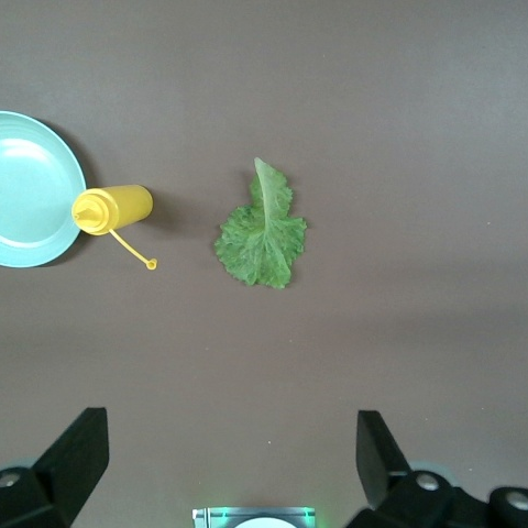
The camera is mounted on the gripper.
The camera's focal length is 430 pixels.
What is the distance that the fingertips are from the lettuce leaf (meters)?

0.411 m, roughly.

What is the distance that the fingertips are from the yellow squeeze bottle (meters)?

0.323 m, roughly.

